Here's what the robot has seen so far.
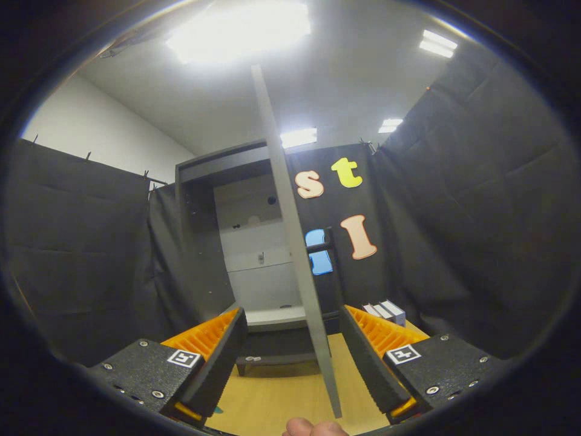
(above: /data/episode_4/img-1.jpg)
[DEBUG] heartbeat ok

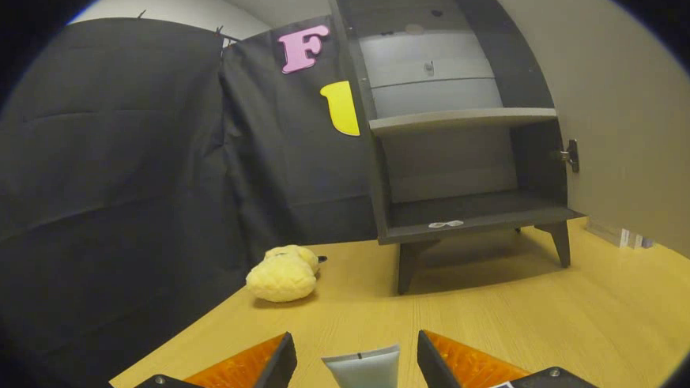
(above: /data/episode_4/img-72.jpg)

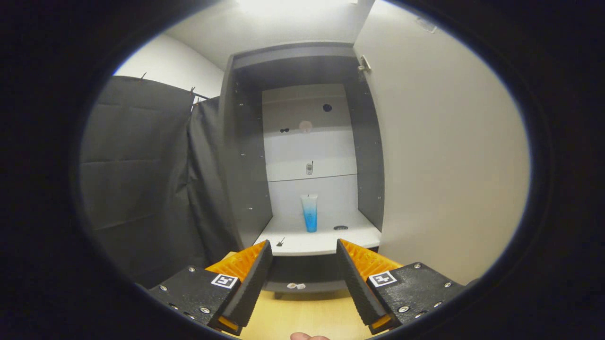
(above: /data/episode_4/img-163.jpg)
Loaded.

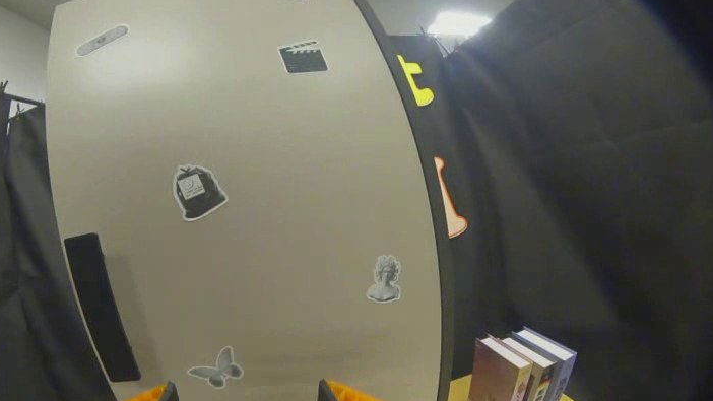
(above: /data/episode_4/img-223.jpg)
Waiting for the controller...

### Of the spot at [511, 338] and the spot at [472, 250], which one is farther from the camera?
the spot at [472, 250]

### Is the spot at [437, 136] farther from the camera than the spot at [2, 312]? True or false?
true

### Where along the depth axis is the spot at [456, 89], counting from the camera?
127.6 cm

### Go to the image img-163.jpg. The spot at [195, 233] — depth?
75.1 cm

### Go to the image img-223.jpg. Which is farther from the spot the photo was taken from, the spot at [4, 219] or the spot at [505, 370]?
the spot at [4, 219]

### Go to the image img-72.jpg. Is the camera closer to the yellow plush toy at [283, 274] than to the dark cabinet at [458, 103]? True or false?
true

